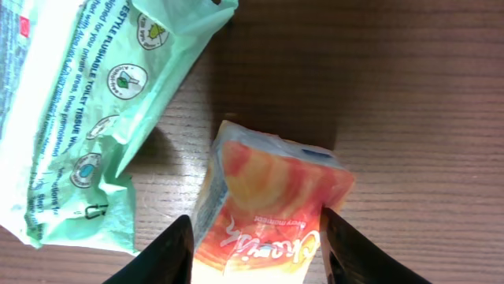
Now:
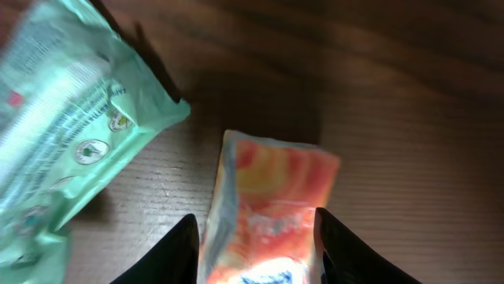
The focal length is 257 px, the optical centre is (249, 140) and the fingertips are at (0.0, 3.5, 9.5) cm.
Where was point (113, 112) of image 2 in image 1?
[138, 18]
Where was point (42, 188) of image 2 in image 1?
[85, 131]
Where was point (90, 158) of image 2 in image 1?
[128, 90]
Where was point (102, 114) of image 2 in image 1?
[124, 22]
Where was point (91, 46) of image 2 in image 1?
out of view
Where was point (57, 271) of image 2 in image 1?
[126, 220]
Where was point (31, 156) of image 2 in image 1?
[61, 91]
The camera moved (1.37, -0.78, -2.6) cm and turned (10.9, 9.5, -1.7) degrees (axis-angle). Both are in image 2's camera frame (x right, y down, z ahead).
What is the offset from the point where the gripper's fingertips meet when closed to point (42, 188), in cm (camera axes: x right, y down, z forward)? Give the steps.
In image 1: (85, 131)
Lens distortion: small
With the camera's turn undone = (85, 131) rotated by (-10.9, -9.5, 1.7) degrees = (15, 176)
Parallax in x = 15 − 42 = -27 px
Pixels from centre = 15 − 249 = -234 px
Depth = (focal length × move right − pixels from centre × move ahead) / parallax = (257 × 1.37 − (-234) × (-2.6)) / (-27) = (352.09 − 608.4) / (-27) = -256.31 / (-27) = 9.5 cm
Right of the camera = (x − centre x) × depth / focal length = (42 − 249) × 9.5 / 257 = -7.7 cm
Down from the camera = (y − centre y) × depth / focal length = (188 − 140) × 9.5 / 257 = 1.8 cm
Offset = (right, down, depth) − fingertips = (-7.7, 1.8, 9.5) − (0.0, 3.5, 9.5) = (-7.7, -1.7, 0.0) cm
Would the fingertips close on that exact spot? no
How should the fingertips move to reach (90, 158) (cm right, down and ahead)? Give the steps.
In image 1: (128, 90)
Lens distortion: small
With the camera's turn undone = (128, 90) rotated by (-10.9, -9.5, 1.7) degrees = (75, 133)
Parallax in y = 133 − 158 = -25 px
Pixels from centre = 133 − 140 = -7 px
Depth = (focal length × move down − pixels from centre × move ahead) / parallax = (257 × (-0.78) − (-7) × (-2.6)) / (-25) = (-200.46 − 18.2) / (-25) = -218.66 / (-25) = 8.7 cm
Right of the camera = (x − centre x) × depth / focal length = (90 − 249) × 8.7 / 257 = -5.4 cm
Down from the camera = (y − centre y) × depth / focal length = (158 − 140) × 8.7 / 257 = 0.6 cm
Offset = (right, down, depth) − fingertips = (-5.4, 0.6, 8.7) − (0.0, 3.5, 9.5) = (-5.4, -2.9, -0.8) cm
Would the fingertips close on that exact spot? no
